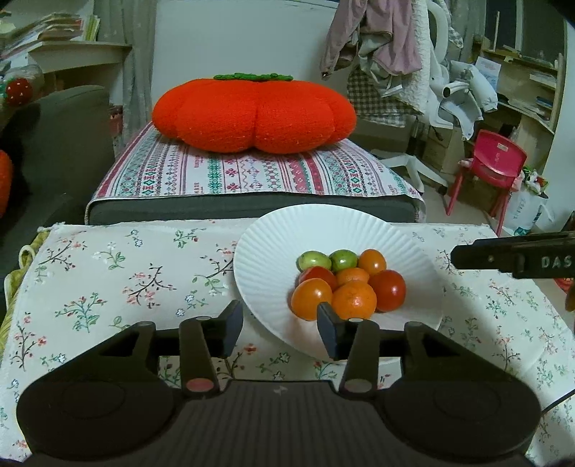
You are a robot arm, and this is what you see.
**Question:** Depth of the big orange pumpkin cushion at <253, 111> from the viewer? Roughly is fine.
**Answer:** 34 cm

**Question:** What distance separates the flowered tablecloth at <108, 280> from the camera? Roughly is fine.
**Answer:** 24 cm

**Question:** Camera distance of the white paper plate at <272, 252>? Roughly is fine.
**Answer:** 28 cm

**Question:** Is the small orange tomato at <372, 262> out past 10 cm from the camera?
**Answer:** yes

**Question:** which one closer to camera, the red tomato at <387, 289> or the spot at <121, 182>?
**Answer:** the red tomato at <387, 289>

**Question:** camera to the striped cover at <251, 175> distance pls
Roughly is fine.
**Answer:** 38 cm

